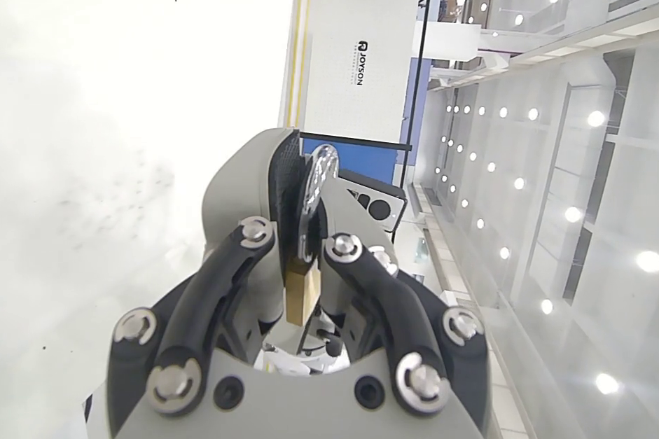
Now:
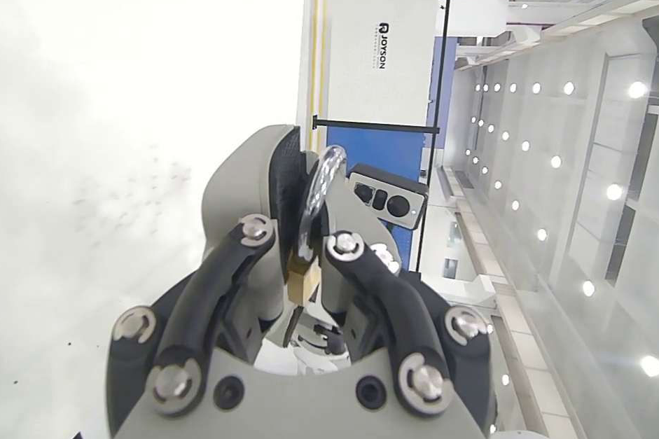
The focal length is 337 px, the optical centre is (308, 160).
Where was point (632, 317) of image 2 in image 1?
[588, 335]
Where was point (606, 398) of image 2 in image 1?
[562, 414]
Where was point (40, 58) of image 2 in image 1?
[39, 57]
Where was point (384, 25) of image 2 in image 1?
[363, 43]
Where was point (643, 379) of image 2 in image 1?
[597, 397]
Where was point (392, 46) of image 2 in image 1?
[370, 64]
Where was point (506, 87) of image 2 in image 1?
[475, 109]
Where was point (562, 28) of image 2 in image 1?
[529, 57]
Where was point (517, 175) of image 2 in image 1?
[482, 194]
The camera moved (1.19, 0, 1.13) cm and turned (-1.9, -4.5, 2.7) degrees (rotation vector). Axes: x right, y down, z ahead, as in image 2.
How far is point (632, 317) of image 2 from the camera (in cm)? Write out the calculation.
Same point in image 1: (588, 335)
Lens distortion: too large to triangulate
Depth ~ 383.9 cm
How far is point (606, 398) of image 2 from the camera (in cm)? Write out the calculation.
Same point in image 1: (562, 414)
Lens distortion: too large to triangulate
Depth ~ 389.0 cm
